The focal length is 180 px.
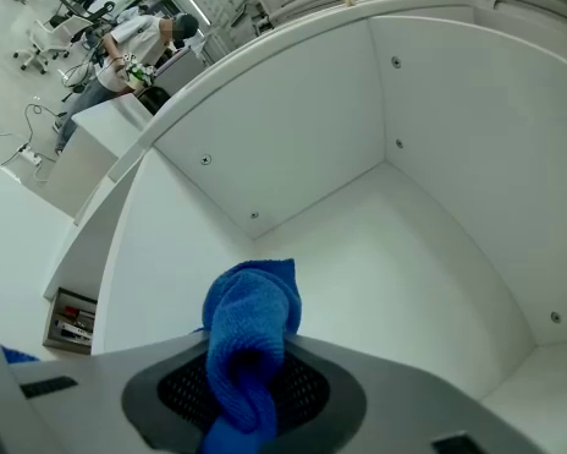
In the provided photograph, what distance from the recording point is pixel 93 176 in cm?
73.8

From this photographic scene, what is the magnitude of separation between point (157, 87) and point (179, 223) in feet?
8.05

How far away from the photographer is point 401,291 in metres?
0.22

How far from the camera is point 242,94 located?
0.585ft

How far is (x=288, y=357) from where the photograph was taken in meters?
0.07

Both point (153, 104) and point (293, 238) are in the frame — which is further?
point (153, 104)

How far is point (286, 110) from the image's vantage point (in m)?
0.21

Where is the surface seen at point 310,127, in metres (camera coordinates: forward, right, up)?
(0.240, 0.040, 0.135)

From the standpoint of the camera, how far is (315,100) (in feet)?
0.70

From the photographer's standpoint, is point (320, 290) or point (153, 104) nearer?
point (320, 290)

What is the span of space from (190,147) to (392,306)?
1.062ft

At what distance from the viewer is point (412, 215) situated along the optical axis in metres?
0.27

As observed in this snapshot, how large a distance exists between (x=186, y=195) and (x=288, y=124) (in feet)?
0.51

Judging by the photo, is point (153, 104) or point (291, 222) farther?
point (153, 104)

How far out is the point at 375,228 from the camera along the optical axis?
283 mm

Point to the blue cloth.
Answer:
(251,326)

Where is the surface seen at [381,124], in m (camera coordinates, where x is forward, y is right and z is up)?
(0.275, 0.165, 0.168)

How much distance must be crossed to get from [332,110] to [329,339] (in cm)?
30.7
